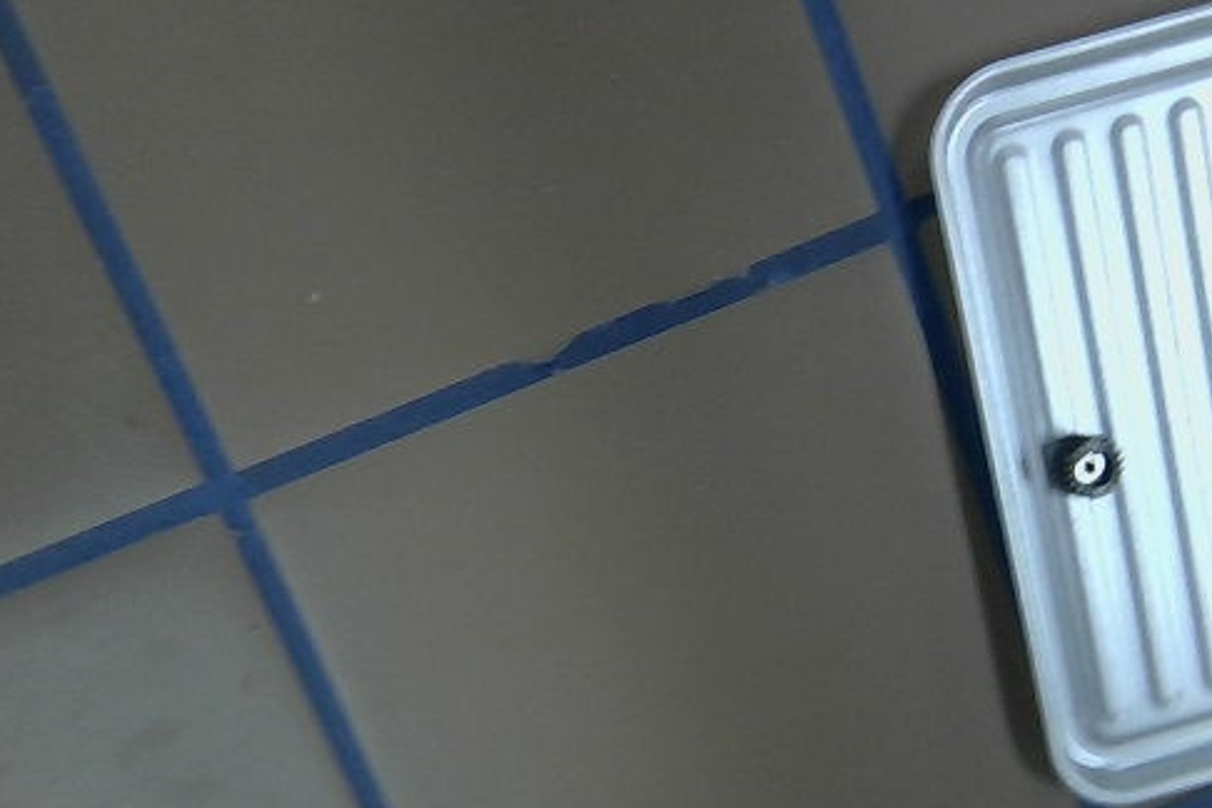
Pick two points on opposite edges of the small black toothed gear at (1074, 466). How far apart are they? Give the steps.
Actual span ≈ 2.4 cm
Opposite edges: (1048, 466), (1120, 466)
Span in the image = 1120 - 1048 = 72 px
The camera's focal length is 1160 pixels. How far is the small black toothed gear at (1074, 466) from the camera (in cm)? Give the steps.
Depth = focal length · actual span / span in the image = 1160 · 2.4 / 72 = 38.7 cm
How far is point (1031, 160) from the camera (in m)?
0.384
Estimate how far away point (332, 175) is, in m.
0.371
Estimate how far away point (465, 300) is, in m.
0.382
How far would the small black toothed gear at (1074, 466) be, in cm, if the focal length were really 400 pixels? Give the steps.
Depth = focal length · actual span / span in the image = 400 · 2.4 / 72 = 13.3 cm
